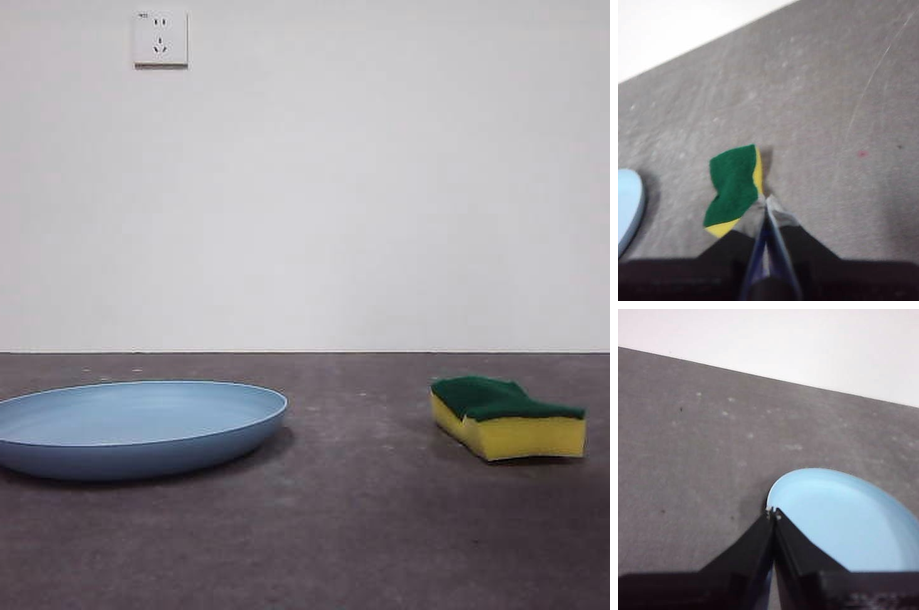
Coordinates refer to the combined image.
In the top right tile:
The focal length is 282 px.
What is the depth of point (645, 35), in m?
0.759
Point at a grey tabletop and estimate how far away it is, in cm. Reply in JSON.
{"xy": [874, 94], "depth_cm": 35.9}
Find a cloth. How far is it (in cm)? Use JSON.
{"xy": [733, 187], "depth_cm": 31.7}
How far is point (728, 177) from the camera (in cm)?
33.0
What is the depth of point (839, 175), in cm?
30.5
